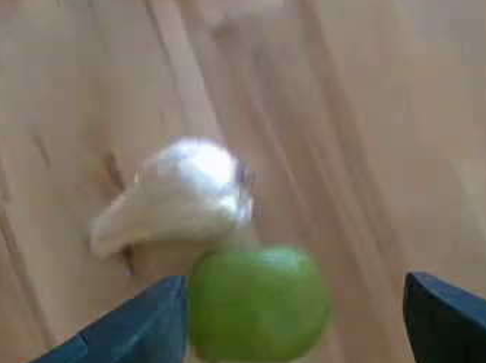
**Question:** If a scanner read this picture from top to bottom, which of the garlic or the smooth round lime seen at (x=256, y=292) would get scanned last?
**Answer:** The smooth round lime

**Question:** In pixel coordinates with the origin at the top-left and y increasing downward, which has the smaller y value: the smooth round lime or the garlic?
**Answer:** The garlic

